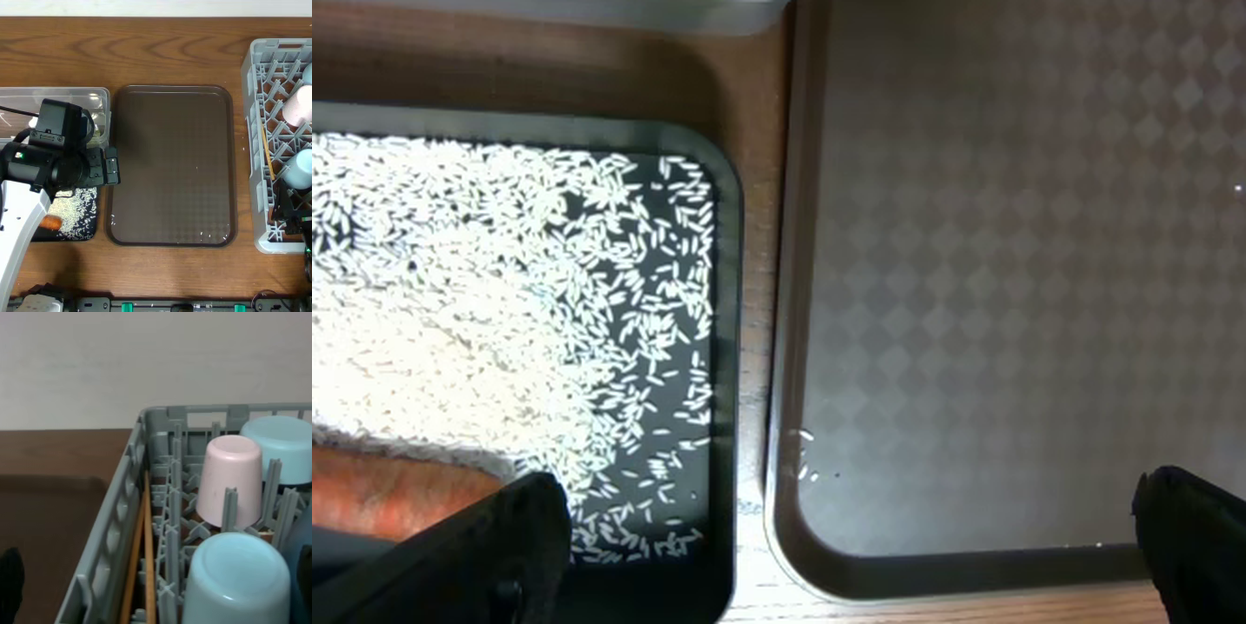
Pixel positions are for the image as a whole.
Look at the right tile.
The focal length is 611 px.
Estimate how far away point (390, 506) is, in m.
0.206
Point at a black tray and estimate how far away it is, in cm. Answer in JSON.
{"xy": [721, 381], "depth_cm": 24.6}
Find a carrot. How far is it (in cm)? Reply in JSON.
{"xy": [358, 481], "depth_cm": 20.8}
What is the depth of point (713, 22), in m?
0.222
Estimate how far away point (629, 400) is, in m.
0.239
